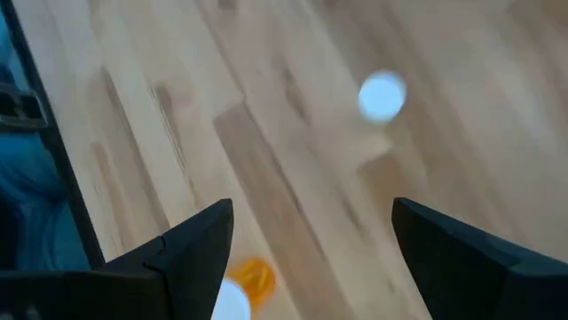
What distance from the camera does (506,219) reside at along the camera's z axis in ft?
0.681

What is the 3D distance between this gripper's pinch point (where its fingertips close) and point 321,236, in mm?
146

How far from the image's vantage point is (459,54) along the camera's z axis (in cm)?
21.6

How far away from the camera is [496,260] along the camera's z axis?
0.062 meters

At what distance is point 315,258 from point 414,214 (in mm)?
172

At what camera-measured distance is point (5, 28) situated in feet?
1.176

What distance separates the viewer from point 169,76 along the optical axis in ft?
0.958

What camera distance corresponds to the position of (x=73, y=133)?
1.081 feet

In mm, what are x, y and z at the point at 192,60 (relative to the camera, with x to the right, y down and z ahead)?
(-97, -99, 284)

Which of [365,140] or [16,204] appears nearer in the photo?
[365,140]

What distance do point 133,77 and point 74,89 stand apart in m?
0.087

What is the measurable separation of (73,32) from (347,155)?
34.5 centimetres

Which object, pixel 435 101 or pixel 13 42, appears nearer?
pixel 435 101

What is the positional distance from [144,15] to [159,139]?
0.133m

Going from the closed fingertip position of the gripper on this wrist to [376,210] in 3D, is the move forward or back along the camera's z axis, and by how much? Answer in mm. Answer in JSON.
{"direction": "forward", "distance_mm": 124}

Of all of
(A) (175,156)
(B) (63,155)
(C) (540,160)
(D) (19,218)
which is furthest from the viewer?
(D) (19,218)

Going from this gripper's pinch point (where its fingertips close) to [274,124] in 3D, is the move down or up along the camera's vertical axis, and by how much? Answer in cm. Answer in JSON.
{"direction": "up", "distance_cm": 5.1}

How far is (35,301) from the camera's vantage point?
36 mm

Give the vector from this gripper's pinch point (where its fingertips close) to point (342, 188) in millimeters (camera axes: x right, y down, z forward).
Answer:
(33, 5, 132)

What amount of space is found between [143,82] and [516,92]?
333 millimetres

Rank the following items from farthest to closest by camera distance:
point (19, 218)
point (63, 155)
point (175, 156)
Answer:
point (19, 218)
point (63, 155)
point (175, 156)

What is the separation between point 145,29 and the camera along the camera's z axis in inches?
11.89

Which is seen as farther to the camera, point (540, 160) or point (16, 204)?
point (16, 204)

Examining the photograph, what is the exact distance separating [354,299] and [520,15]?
24.8 cm

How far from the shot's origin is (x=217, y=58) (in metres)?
0.276

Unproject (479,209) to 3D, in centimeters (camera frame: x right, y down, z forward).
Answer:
(14.1, 3.6, 21.2)

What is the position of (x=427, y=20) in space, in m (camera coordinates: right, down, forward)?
(0.107, -0.110, 0.223)
